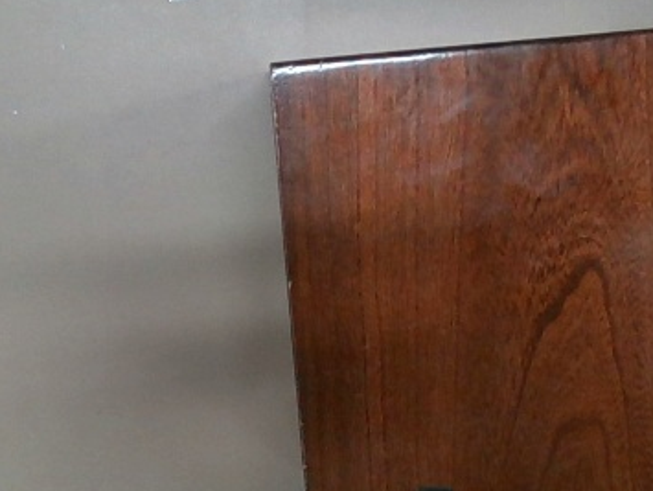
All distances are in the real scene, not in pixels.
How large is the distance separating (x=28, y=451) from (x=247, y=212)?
0.285 m

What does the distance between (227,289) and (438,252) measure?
0.253 metres

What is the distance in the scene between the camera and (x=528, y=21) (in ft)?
1.845

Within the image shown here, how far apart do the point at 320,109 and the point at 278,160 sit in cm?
3.3

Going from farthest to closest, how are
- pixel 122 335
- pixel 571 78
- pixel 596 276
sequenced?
pixel 122 335, pixel 596 276, pixel 571 78

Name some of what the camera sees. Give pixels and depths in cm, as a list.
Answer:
- box (532, 337): 39.1 cm

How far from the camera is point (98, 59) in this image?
53.5cm

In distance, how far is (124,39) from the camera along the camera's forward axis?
53.4 centimetres

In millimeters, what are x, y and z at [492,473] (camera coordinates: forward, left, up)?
(406, -90, -126)

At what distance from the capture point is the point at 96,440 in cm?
60.2

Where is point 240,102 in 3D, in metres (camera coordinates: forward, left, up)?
(0.553, 0.068, 0.112)

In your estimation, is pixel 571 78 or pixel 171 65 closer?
pixel 571 78

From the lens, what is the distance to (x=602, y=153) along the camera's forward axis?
14.65 inches

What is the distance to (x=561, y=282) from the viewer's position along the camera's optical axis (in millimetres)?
385

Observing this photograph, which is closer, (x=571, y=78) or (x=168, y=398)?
(x=571, y=78)

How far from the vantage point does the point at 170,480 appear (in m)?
0.616

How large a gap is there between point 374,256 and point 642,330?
15.0cm

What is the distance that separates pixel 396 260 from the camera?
14.72 inches
